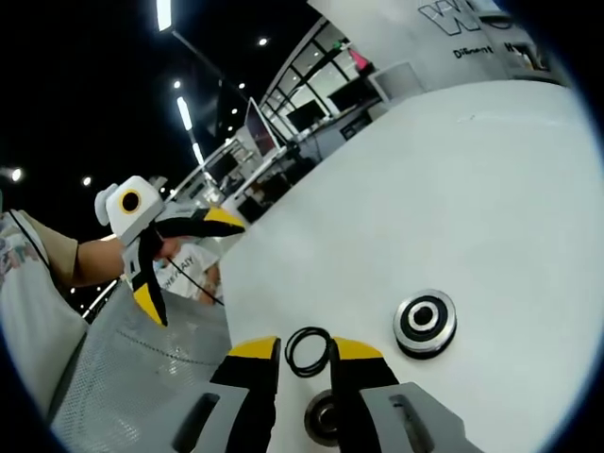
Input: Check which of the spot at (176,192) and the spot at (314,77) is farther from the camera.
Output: spot at (176,192)
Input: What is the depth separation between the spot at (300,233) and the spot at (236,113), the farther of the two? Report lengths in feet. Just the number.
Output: 11.5
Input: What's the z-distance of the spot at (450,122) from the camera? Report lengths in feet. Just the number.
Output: 1.0
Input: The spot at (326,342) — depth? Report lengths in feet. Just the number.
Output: 0.5
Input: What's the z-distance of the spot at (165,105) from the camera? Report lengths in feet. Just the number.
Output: 6.0
